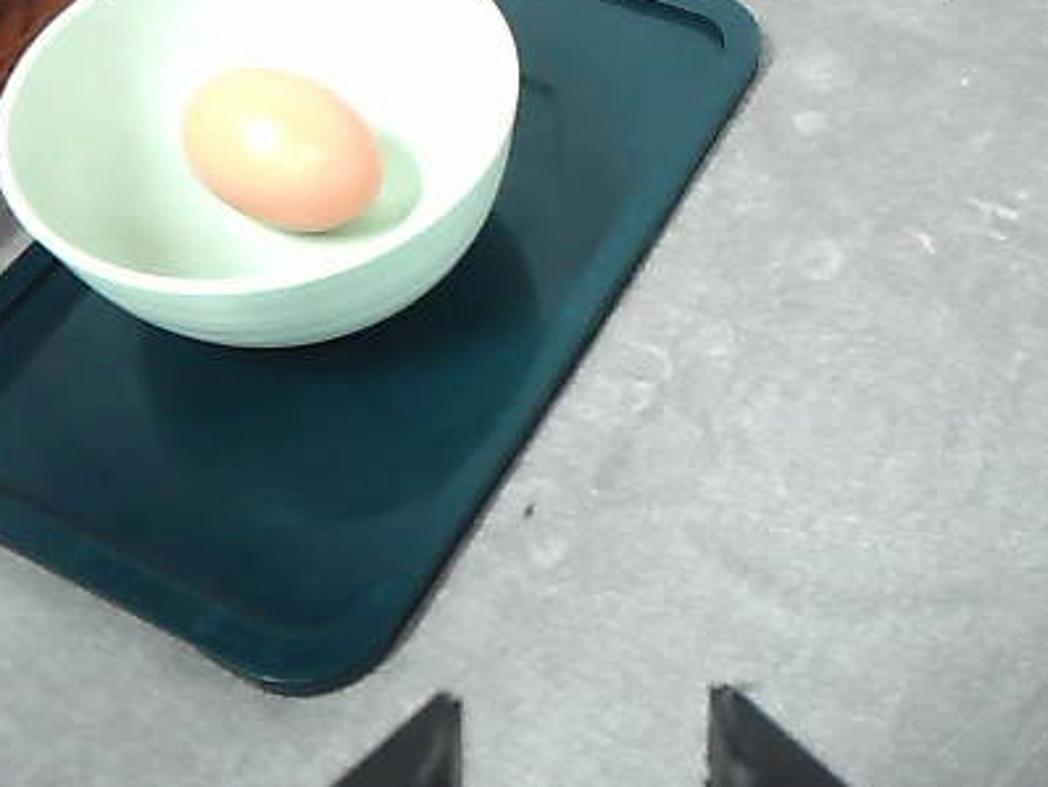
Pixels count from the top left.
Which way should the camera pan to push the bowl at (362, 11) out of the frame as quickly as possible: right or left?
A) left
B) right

B

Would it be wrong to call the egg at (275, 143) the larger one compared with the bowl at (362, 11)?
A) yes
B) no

A

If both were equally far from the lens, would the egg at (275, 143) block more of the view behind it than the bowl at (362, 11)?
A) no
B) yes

A

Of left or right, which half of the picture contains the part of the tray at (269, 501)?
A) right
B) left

B

